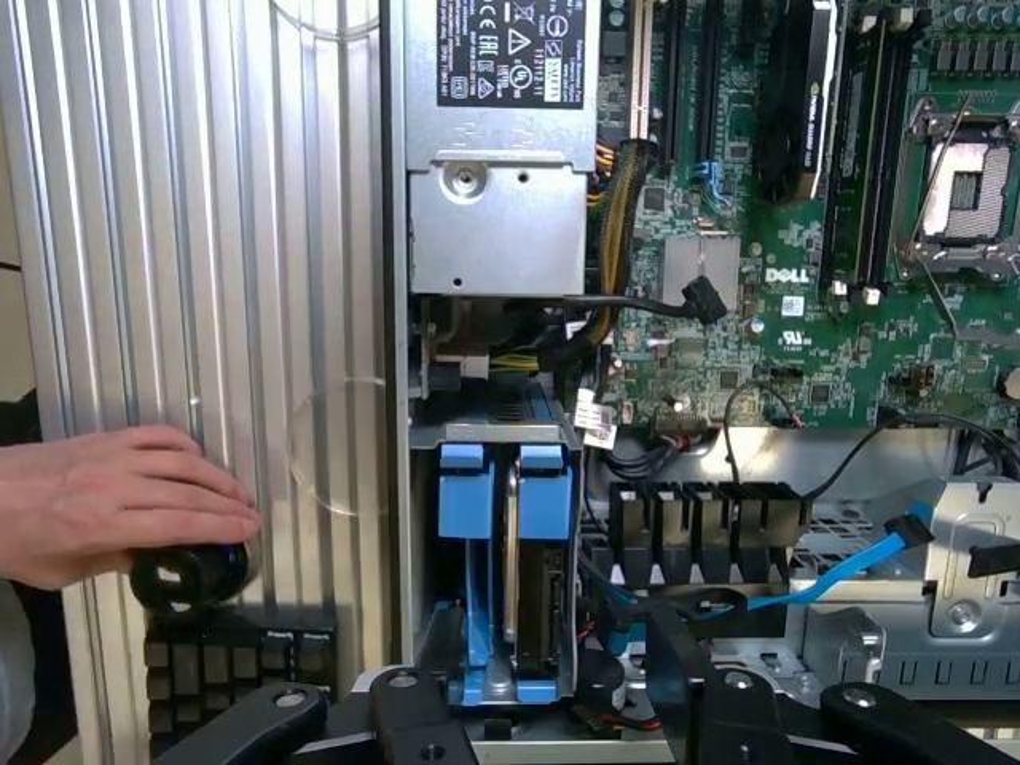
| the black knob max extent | 72 millimetres |
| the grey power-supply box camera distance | 219 millimetres |
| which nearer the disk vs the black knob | The disk |
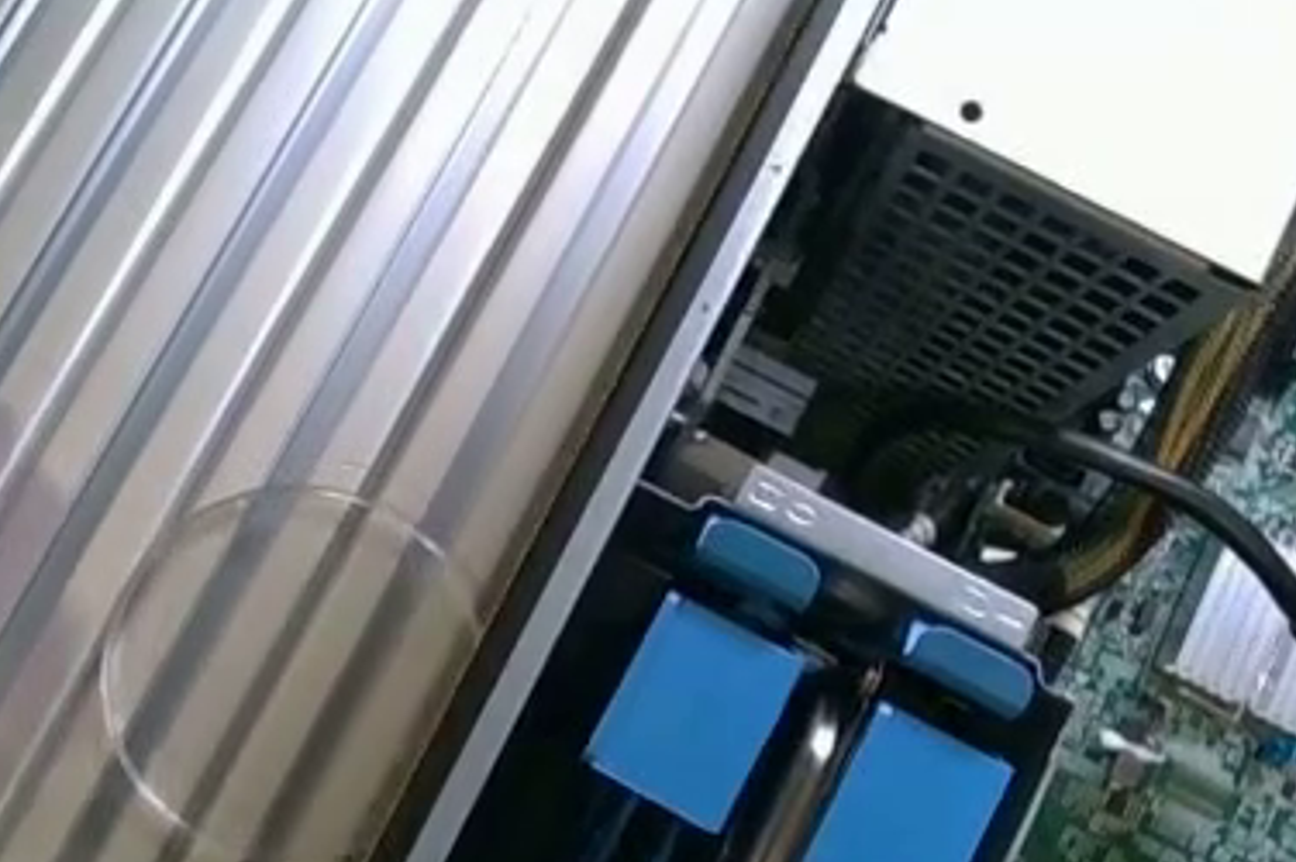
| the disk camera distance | 181 millimetres |
